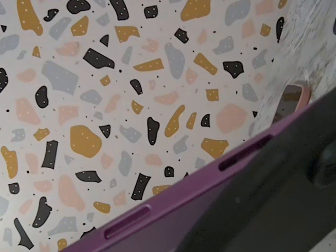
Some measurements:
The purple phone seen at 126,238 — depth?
98 millimetres
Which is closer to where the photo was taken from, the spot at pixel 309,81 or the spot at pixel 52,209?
the spot at pixel 309,81
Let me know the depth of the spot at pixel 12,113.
686 millimetres
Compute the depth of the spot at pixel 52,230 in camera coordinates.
671 millimetres
